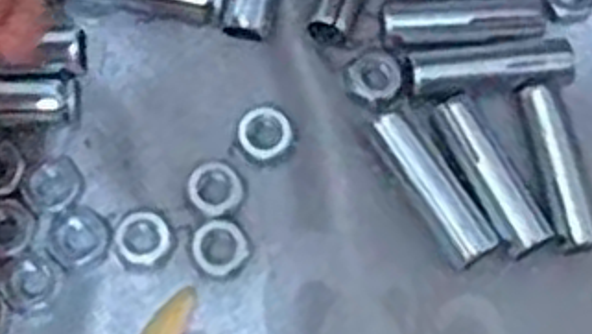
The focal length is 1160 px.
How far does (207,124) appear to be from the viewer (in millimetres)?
275

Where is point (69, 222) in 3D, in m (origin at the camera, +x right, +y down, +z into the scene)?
(-0.052, 0.013, 0.264)

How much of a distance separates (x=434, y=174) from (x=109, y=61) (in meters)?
0.08

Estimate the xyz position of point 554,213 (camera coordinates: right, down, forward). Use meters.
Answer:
(0.058, 0.010, 0.263)

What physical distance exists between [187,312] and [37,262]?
35mm

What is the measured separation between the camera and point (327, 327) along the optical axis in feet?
0.85

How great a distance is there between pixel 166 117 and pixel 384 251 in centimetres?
6.1

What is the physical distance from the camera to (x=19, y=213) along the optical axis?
0.26 meters

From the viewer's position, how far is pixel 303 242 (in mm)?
265

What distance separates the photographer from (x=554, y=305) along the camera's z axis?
0.869 feet

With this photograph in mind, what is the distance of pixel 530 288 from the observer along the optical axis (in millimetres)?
265

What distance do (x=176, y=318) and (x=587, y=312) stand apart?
0.09 m

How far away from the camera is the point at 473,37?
27.6 centimetres

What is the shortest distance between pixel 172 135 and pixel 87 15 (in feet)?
0.12

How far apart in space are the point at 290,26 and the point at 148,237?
0.06m

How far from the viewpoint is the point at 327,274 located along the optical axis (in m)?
0.26

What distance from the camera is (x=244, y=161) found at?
0.886 feet

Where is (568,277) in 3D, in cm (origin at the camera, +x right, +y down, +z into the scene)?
(6.3, 2.5, 26.7)
